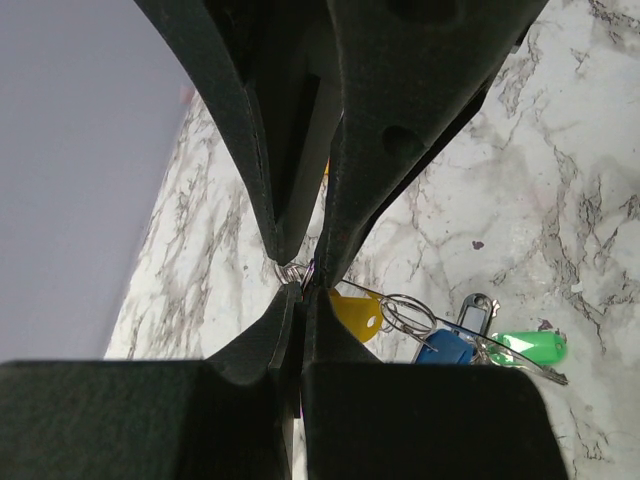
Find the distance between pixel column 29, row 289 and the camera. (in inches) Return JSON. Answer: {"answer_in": 21.6}
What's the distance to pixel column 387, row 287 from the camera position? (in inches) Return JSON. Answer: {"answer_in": 13.8}
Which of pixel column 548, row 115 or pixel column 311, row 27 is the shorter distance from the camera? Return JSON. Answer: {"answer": "pixel column 311, row 27"}
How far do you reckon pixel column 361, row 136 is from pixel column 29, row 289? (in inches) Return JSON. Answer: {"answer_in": 25.4}
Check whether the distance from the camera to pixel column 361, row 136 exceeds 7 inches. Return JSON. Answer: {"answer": false}
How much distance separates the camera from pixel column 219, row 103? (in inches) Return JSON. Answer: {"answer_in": 3.3}
